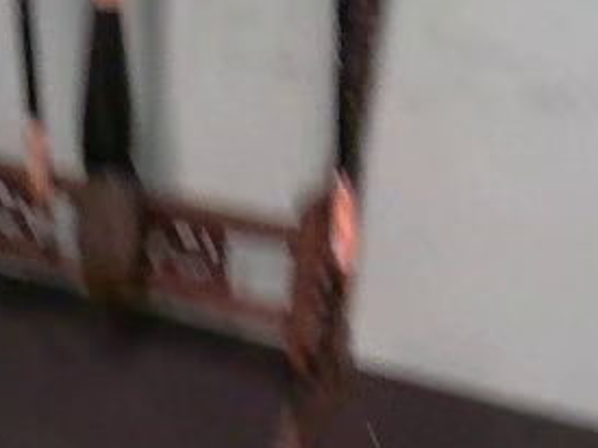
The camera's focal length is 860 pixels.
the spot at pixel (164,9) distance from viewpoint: 16in
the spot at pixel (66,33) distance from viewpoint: 17in
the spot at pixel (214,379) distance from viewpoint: 17in
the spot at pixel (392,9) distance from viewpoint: 15in
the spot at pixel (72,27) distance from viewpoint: 17in
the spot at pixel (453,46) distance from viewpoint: 15in
